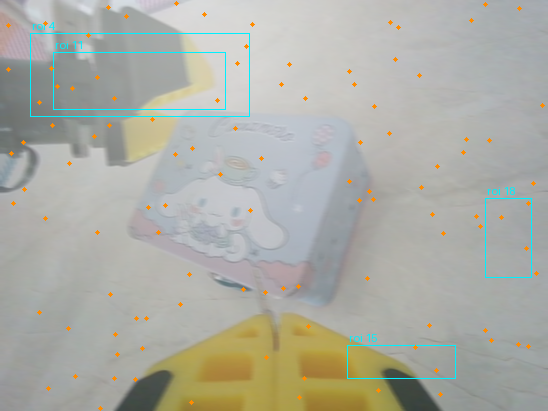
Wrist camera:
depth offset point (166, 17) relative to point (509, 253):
0.344 metres
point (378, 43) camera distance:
0.338 metres
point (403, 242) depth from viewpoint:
0.257 metres
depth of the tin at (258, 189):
0.240 metres
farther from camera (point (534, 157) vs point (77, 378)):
point (77, 378)
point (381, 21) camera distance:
0.347 metres
